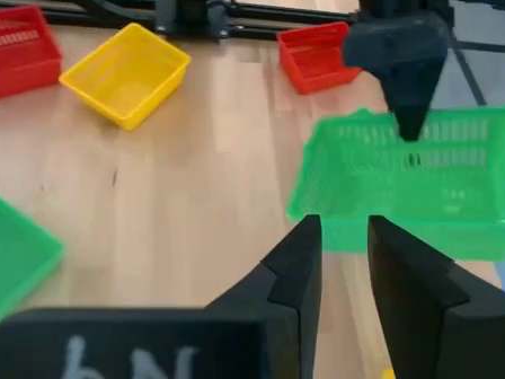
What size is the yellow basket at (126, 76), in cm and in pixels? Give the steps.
Physical span ≈ 15.7 cm
Edges: (92, 107), (162, 38)
Span in the image = √((162 − 92)² + (107 − 38)²) = 98 px
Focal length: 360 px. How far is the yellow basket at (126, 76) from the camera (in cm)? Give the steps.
Distance from the camera = focal length × physical span ÷ span in the image = 360 × 15.7 ÷ 98 = 57.7 cm
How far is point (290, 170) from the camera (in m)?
0.603
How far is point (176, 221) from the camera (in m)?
0.518
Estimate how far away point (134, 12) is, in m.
0.633
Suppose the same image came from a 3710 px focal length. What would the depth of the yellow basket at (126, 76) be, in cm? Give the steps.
Distance from the camera = focal length × physical span ÷ span in the image = 3710 × 15.7 ÷ 98 = 594.4 cm
